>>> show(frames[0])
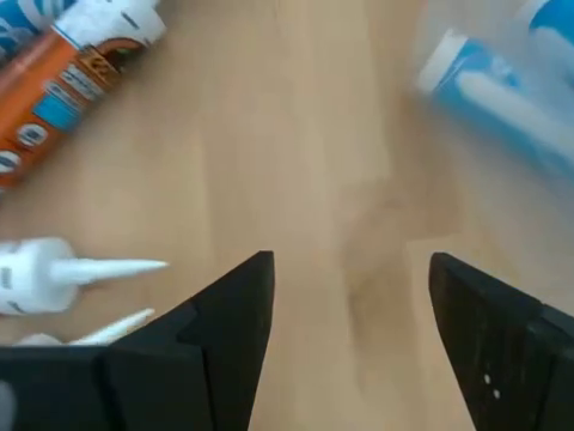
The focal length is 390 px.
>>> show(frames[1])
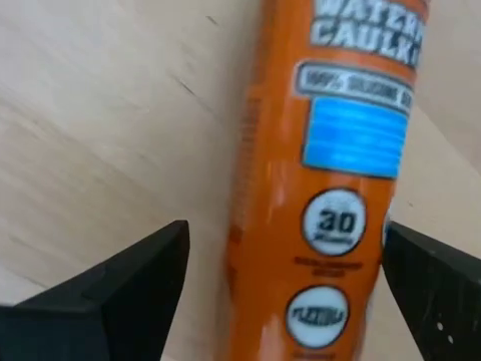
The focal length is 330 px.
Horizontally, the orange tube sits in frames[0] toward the left.
